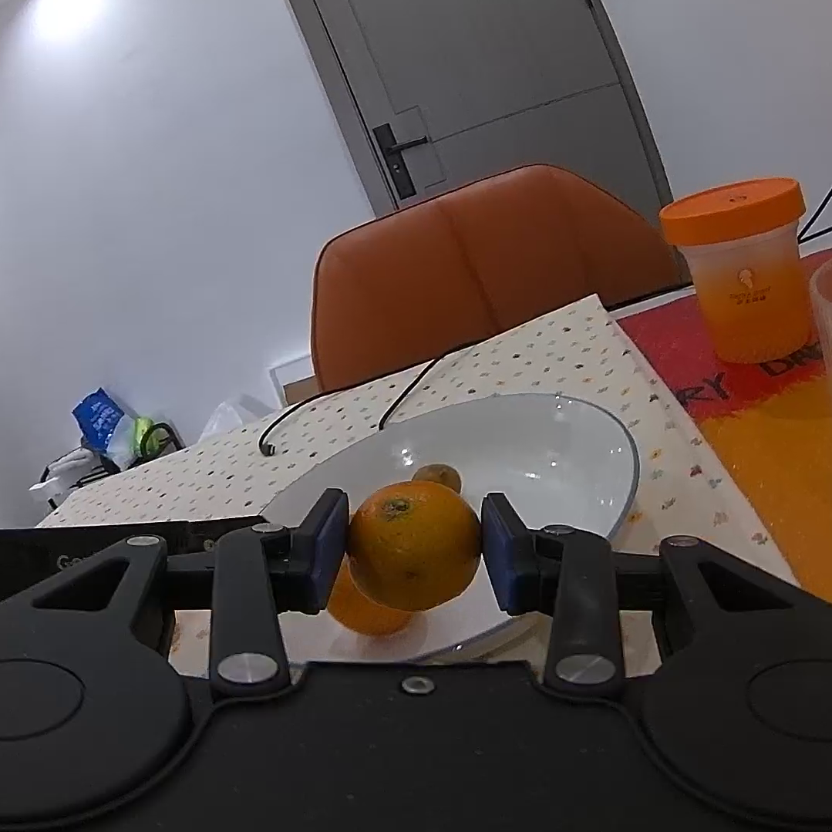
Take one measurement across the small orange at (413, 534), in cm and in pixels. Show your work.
Physical span ≈ 3.0 cm
Edge pixels: (413, 481), (413, 611)
Span in pixels = 611 − 481 = 130 px
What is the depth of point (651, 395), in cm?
33.9
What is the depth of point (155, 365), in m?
1.944
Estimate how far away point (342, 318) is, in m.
0.677
